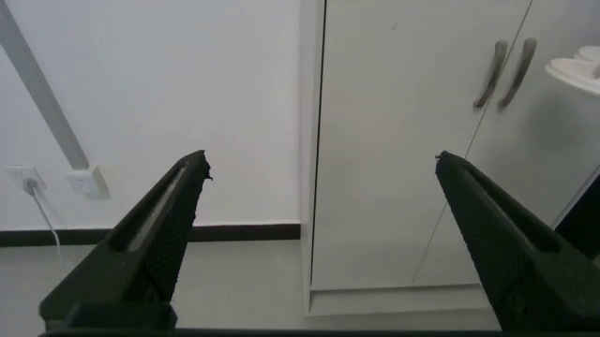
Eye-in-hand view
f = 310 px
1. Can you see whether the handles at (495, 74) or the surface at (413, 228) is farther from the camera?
the surface at (413, 228)
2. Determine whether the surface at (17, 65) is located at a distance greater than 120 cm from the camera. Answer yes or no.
no
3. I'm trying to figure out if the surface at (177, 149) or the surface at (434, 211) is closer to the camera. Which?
the surface at (434, 211)
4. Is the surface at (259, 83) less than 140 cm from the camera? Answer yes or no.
yes
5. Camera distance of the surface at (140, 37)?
about 61.6 cm
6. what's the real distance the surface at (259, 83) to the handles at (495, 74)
about 45.5 cm
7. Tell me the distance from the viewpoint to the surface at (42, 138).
about 72.8 cm
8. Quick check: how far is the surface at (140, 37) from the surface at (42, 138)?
about 36.9 cm
